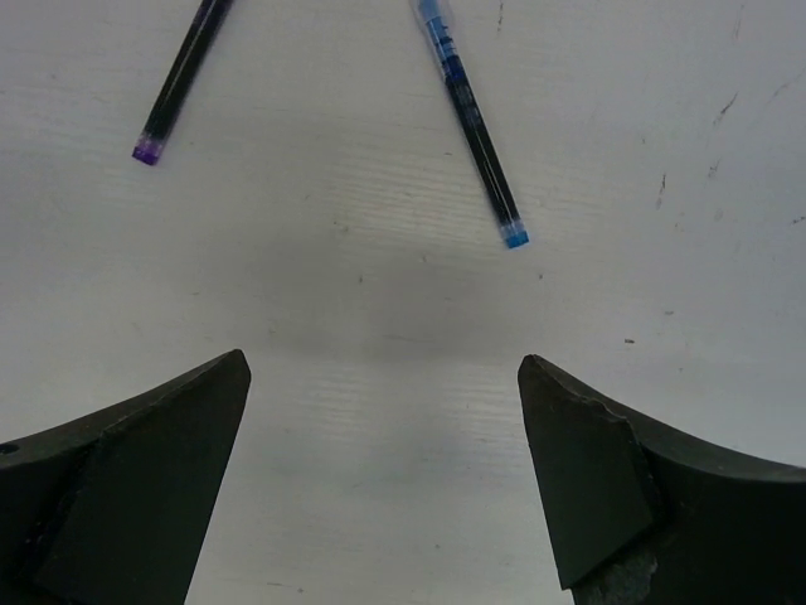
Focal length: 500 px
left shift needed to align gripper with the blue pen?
No.
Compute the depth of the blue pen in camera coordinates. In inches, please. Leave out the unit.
8.3
